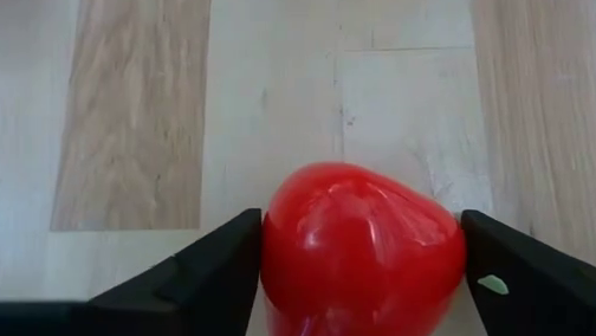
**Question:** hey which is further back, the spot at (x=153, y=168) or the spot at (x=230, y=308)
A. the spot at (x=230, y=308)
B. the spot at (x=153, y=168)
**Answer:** B

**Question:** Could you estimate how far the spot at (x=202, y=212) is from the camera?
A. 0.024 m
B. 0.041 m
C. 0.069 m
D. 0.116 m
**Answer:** D

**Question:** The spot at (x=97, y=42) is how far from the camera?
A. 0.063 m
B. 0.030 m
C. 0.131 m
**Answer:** C

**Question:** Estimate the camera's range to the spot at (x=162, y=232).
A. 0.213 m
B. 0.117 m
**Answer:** B

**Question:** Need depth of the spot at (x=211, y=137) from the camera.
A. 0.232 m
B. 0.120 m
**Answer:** B

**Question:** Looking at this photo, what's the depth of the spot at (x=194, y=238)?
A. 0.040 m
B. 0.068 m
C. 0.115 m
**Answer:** C

